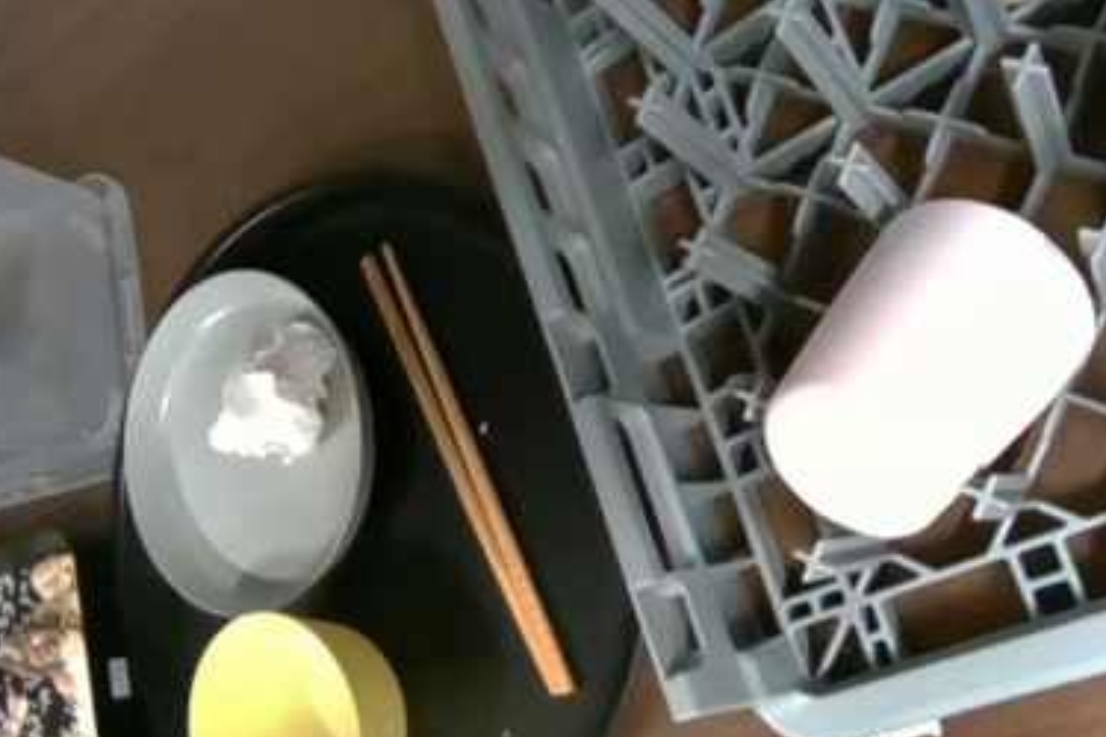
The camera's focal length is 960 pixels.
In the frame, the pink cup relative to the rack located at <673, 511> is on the right.
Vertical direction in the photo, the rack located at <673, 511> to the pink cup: up.
